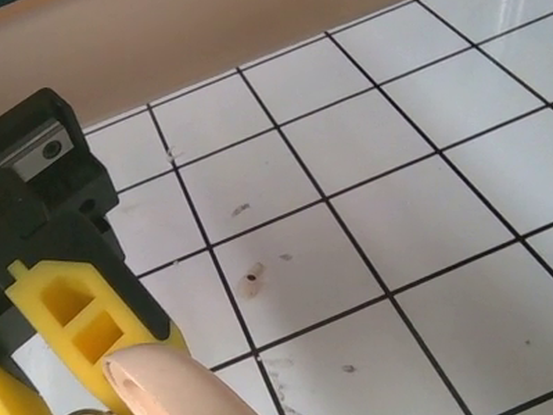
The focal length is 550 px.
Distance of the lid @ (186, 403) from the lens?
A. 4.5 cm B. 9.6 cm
B
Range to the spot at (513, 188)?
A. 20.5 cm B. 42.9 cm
B
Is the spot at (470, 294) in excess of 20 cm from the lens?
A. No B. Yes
B
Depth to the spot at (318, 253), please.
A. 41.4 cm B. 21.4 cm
A
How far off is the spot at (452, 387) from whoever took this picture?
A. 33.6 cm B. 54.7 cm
A
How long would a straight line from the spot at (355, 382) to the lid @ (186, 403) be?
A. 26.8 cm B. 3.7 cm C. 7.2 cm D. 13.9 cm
A
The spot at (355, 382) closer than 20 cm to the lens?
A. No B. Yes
A
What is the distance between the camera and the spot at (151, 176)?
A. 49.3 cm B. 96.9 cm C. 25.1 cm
A
